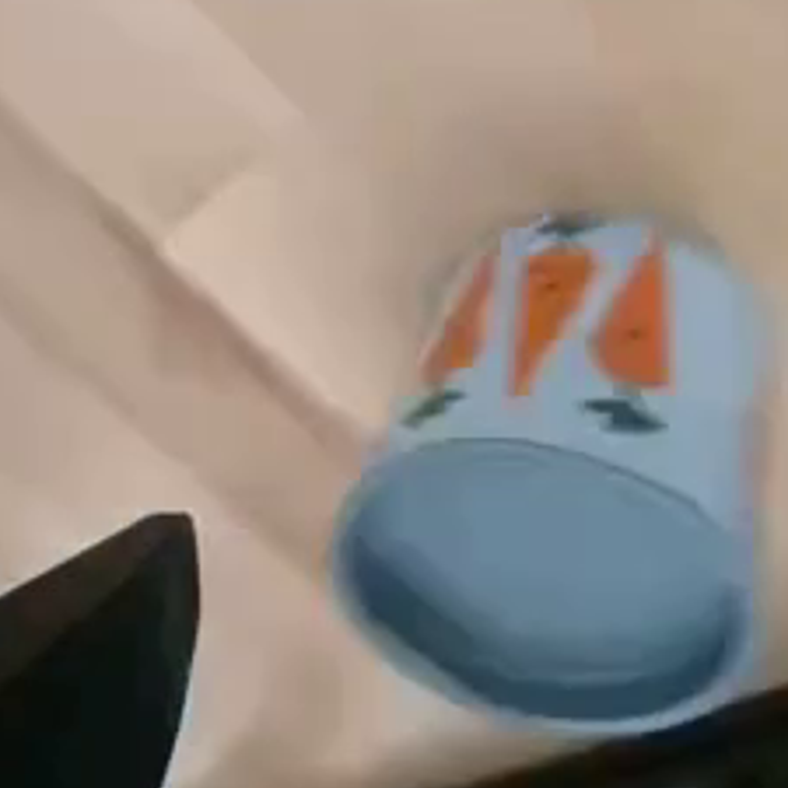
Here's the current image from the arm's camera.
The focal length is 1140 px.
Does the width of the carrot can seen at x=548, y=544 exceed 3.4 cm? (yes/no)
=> yes
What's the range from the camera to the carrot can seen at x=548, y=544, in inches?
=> Roughly 6 in.
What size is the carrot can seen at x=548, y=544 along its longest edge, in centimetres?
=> Around 8 cm, longest side.
